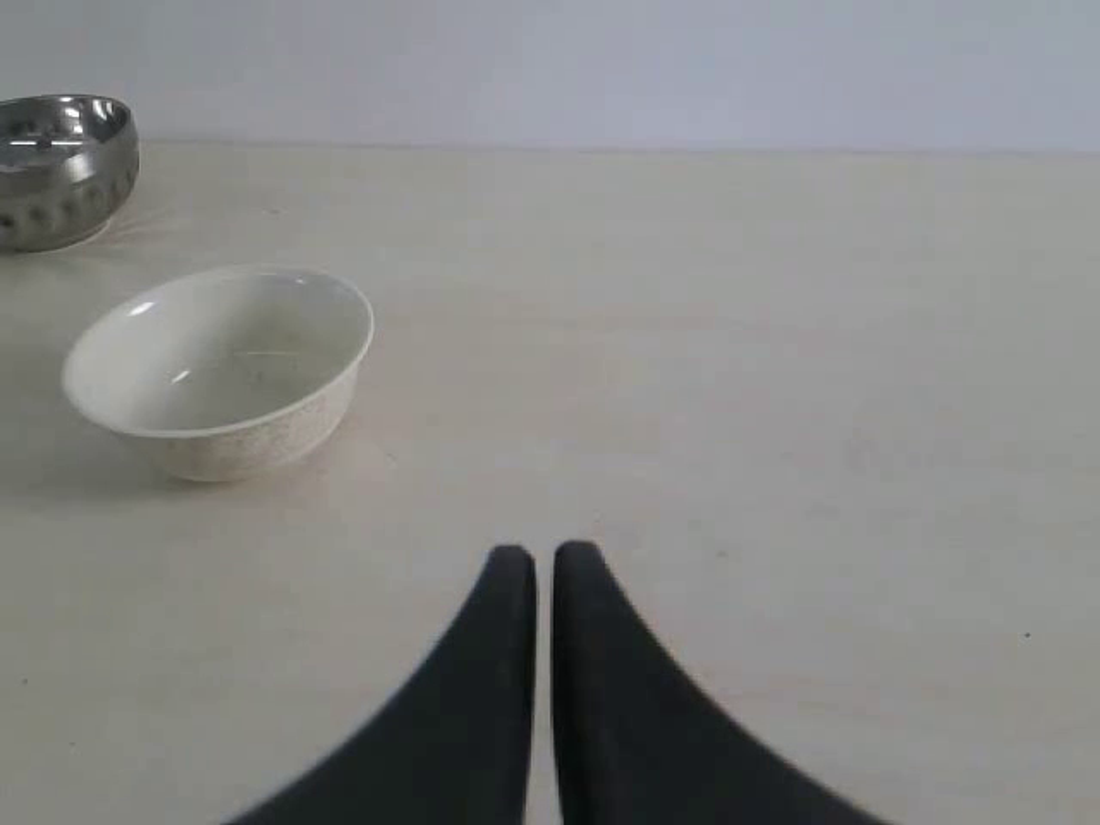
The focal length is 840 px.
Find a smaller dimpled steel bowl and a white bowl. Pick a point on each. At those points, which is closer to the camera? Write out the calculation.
Smaller dimpled steel bowl: at (64, 169), depth ≈ 51.0 cm
White bowl: at (220, 368), depth ≈ 43.3 cm
Compare the depths: 43.3 < 51.0
Closer to the camera: white bowl
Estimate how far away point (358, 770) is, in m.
0.066
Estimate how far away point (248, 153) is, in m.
0.667
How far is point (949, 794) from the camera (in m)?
0.252
